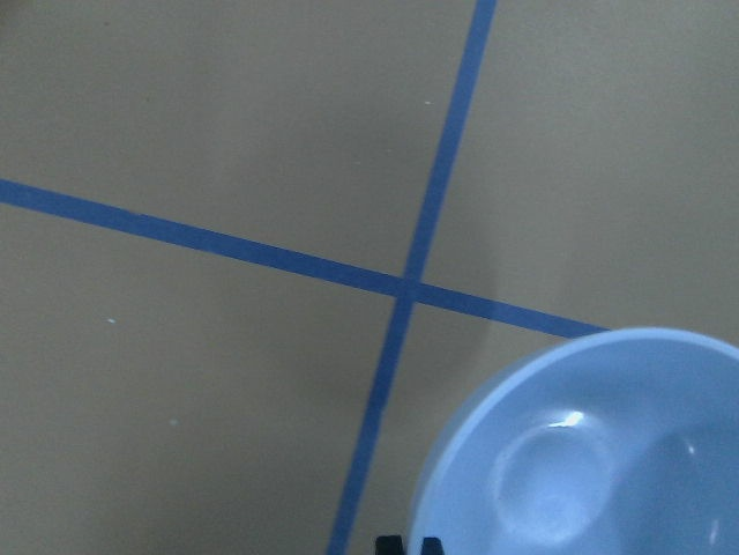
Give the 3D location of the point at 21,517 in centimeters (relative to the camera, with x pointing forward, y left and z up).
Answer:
(24.5, 16.0, -10.9)

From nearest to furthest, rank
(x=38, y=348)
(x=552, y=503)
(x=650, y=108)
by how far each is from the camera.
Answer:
(x=552, y=503) < (x=38, y=348) < (x=650, y=108)

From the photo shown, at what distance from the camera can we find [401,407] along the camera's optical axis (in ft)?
0.887

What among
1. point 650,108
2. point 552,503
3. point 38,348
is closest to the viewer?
point 552,503

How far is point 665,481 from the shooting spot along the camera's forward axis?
0.689 ft

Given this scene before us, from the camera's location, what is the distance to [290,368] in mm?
259

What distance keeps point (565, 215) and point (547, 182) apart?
0.065 feet

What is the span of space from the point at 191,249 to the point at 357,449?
12.6 centimetres

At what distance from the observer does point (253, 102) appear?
246mm

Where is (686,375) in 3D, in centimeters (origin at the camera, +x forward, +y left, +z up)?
(19.1, -11.3, -3.4)

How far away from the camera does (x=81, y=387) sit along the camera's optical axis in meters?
0.244

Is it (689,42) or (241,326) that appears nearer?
(241,326)

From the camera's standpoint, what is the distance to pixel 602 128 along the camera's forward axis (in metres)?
0.276

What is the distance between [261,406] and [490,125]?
17.7cm

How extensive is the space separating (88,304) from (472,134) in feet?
0.648

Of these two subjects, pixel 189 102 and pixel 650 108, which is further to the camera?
pixel 650 108

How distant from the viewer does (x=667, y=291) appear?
0.953 feet

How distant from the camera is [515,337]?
0.911ft

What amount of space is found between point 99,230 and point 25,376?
0.073 meters

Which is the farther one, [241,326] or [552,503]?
[241,326]

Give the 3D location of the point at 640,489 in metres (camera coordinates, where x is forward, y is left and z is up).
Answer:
(0.215, -0.109, -0.084)

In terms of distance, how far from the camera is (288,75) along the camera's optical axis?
24.8 cm

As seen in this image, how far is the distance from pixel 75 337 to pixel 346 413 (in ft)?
0.428
